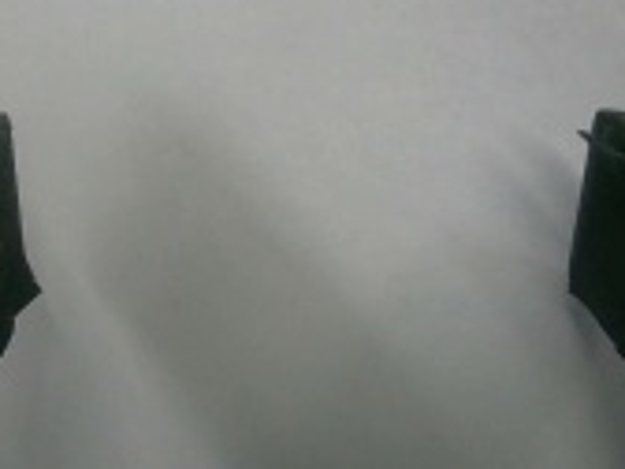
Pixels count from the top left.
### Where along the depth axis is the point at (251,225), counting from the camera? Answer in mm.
113 millimeters

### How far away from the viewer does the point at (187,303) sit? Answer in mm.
111 millimeters

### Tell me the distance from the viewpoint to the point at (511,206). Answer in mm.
110 millimeters

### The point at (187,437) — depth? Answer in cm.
10.6 centimeters

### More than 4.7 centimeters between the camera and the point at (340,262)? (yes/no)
yes

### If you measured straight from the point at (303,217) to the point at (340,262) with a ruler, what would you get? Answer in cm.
0.8 centimeters

